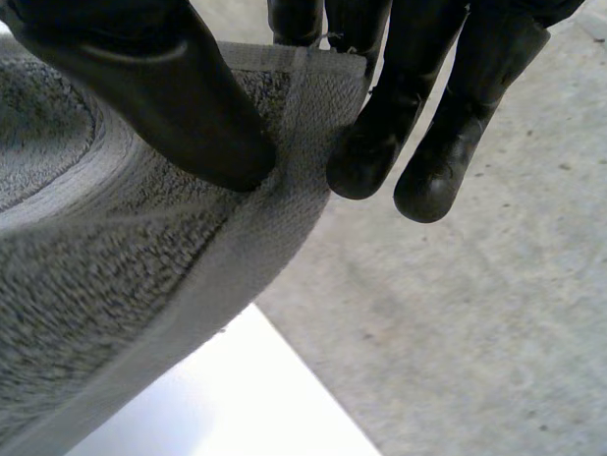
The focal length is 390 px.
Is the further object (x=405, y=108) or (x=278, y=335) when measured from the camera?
(x=278, y=335)

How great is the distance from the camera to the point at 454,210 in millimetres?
533

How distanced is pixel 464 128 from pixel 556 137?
18.03 inches

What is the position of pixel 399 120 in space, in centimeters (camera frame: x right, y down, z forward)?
(2.8, -3.2, 11.4)

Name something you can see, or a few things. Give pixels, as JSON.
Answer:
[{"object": "towel", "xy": [111, 267]}]

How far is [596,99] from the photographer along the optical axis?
1.490 feet

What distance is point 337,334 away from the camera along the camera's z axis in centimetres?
54.7

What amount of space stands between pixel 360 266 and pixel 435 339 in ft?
0.49

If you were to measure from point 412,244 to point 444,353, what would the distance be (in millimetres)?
165

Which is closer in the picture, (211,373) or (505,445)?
(211,373)

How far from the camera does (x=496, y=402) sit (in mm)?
541

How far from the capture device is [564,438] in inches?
20.16

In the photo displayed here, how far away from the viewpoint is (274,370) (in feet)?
1.39

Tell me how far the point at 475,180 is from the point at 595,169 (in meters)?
0.13

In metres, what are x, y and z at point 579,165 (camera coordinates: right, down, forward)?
(0.339, -0.077, 0.469)

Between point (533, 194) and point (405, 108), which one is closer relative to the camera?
point (405, 108)

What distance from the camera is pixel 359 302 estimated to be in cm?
60.4

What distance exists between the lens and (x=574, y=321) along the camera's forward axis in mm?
492
